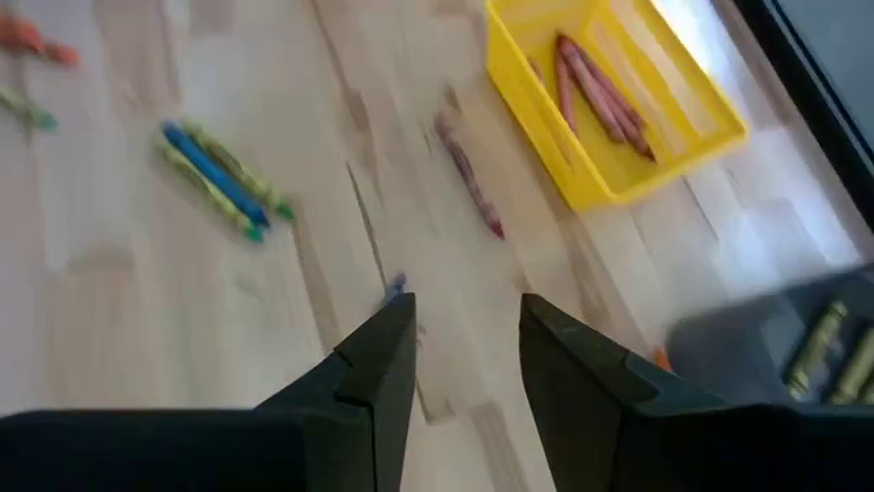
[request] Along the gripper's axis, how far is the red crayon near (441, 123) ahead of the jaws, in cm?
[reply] ~21.8 centimeters.
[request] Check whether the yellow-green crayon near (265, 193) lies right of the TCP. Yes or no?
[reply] No.
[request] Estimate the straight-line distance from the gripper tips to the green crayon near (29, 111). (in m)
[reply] ~0.311 meters.
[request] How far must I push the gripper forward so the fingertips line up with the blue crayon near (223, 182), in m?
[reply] ~0.166 meters.
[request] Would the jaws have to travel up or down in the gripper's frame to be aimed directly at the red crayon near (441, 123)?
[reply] Up.
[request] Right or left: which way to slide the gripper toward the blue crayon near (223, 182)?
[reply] Left.
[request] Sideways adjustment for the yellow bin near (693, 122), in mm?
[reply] 161 millimeters right.
